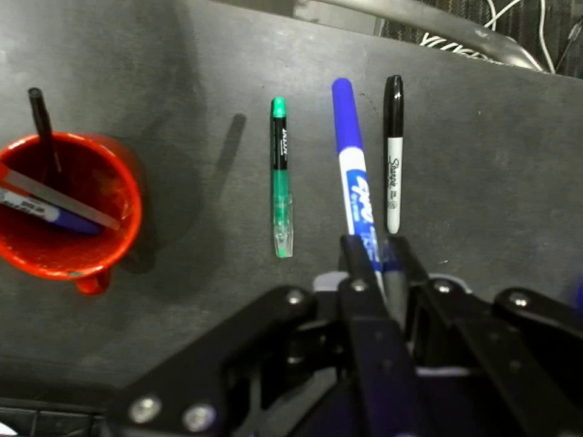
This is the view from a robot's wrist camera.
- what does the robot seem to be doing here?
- picking up a marker
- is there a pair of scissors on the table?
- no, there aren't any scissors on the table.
- How far would I have to move to get from the green marker near (280, 176) to the black pen near (41, 118) in a straight line in inches?
- Around 7.0 inches
- Between the black pen near (41, 118) and the point at (349, 264), which is further from where the shot was taken?
- The black pen near (41, 118)
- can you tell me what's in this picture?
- a black gripper is reaching over a dark tabletop with some pens and markers laid out on it, next to a red mug holding a few more.
